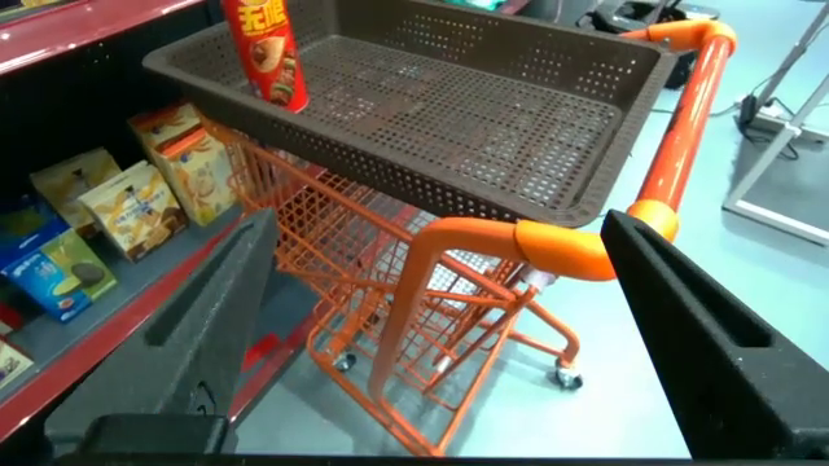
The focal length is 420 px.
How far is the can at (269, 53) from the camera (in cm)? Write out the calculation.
True size ≈ 6.2 cm
Edges: (240, 60), (295, 48)
Size in pixels = √((295 − 240)² + (60 − 48)²) = 56 px
Depth = focal length × true size ÷ size in pixels = 420 × 6.2 ÷ 56 = 46.5 cm
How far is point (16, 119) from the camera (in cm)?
59.3
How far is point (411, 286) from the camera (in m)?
0.401
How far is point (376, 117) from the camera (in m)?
0.519
